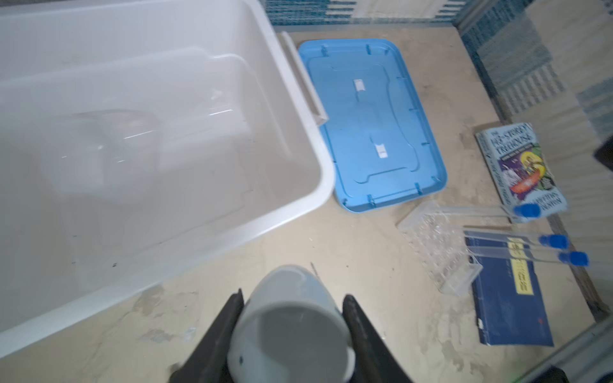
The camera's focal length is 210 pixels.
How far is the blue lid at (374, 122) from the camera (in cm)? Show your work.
Actual span ≈ 34.0 cm
Edge pixels: (353, 39), (396, 203)
Apparent span = √((396 − 353)² + (203 − 39)²) = 170 px
Distance = focal length × actual span / apparent span = 210 × 34.0 / 170 = 42.0 cm
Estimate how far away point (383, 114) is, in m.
0.441
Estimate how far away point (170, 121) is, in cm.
34.2
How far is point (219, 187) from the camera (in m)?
0.336
